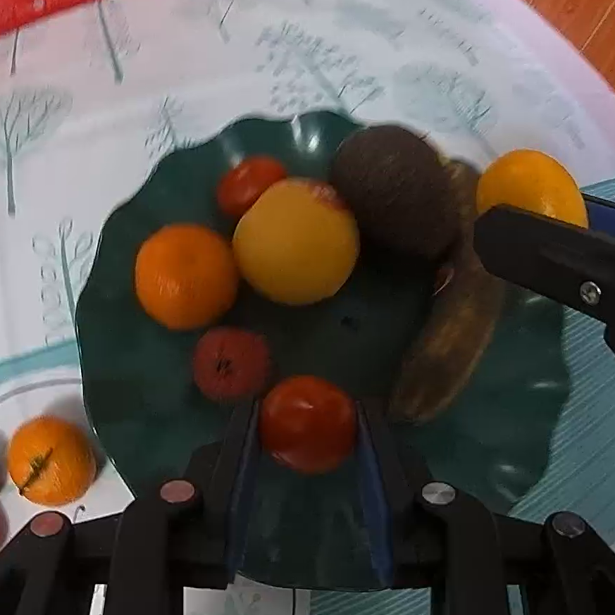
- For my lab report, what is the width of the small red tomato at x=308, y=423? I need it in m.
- 0.025 m or so.
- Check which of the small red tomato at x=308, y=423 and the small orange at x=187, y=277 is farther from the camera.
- The small orange is deeper.
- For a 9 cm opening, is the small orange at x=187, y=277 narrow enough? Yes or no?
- yes
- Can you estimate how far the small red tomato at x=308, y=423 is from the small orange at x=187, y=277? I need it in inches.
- About 3.6 in apart.
